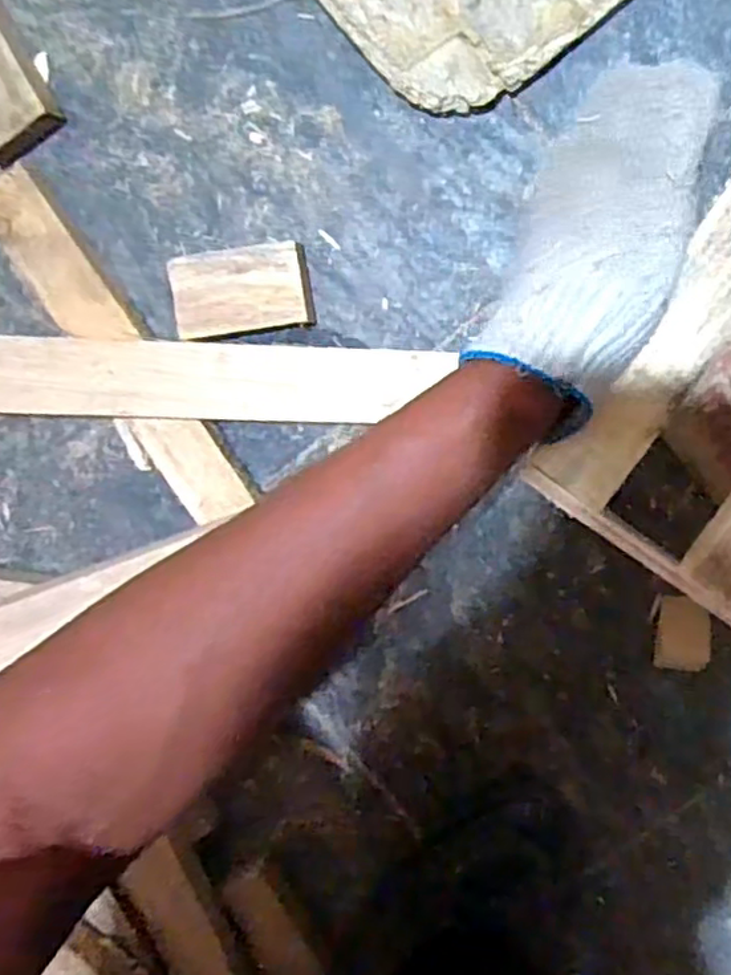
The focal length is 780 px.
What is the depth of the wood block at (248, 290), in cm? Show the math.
Edges: (172, 301), (307, 281)
True size ~ 7.3 cm
Size in the image = sqrt((307 - 172)**2 + (301 - 281)**2) = 136 px
Distance from the camera = focal length * true size / size in the image = 780 * 7.3 / 136 = 41.9 cm
